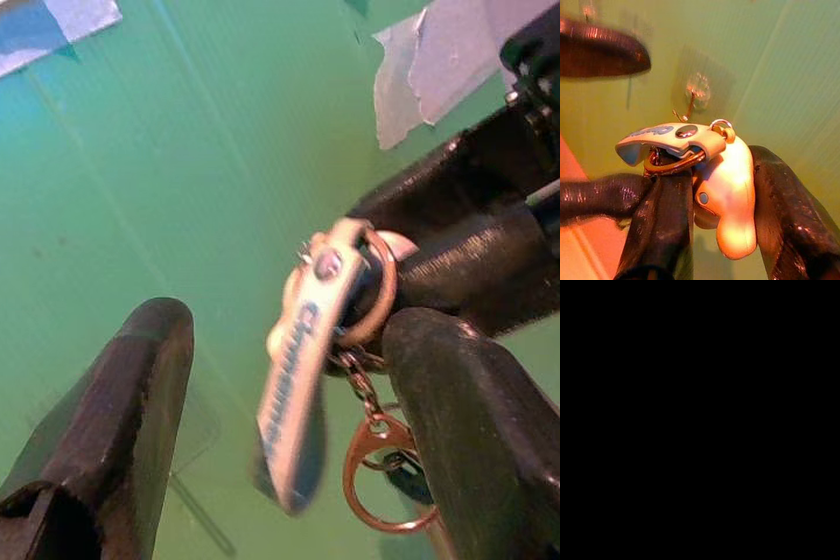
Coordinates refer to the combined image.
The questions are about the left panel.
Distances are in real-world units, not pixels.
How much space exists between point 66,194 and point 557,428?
0.518ft

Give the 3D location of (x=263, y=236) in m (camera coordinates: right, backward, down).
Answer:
(-0.007, -0.200, -0.018)

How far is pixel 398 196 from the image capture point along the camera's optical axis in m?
0.139

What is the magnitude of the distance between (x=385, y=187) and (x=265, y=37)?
9.2cm

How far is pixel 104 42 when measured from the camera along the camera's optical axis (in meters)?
0.163

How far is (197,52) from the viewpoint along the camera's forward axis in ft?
0.587

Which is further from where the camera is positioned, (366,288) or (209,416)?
(209,416)

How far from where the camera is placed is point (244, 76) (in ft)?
0.618

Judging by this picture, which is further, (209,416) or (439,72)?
(439,72)

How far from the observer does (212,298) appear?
0.193 metres

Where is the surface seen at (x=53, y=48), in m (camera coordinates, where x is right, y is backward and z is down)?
(-0.077, -0.156, -0.079)

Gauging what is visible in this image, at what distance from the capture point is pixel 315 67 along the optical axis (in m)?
0.203

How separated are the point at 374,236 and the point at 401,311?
20 millimetres

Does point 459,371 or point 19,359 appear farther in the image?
point 19,359

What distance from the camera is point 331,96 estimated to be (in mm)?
208

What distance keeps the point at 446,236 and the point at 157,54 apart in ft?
0.413

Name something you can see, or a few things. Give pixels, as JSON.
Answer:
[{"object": "small chain", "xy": [359, 378]}]

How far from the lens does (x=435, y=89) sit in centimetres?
23.5
